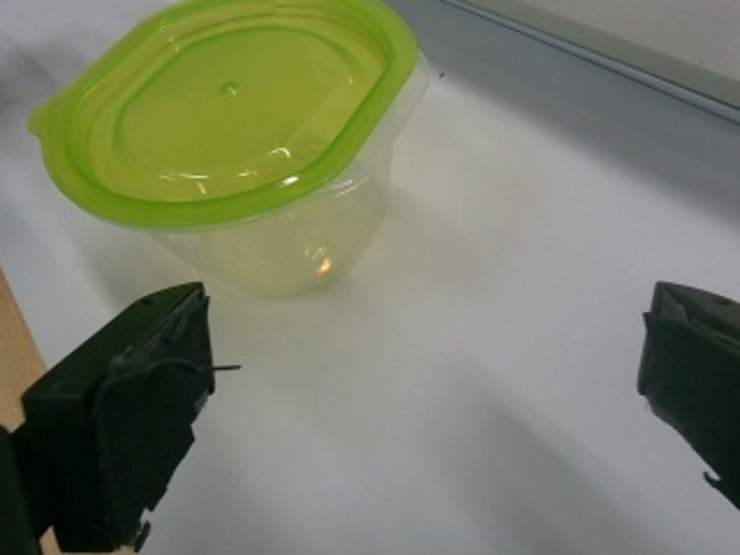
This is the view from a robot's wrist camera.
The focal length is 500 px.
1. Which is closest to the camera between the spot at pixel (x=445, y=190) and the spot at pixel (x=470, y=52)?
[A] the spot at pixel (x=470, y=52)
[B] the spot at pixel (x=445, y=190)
B
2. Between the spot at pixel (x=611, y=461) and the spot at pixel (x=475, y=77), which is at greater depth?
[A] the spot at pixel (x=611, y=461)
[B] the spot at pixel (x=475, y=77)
B
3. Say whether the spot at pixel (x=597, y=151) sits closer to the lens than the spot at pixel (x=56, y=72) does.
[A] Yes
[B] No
A
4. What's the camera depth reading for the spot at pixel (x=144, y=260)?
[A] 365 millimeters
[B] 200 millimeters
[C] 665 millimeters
B
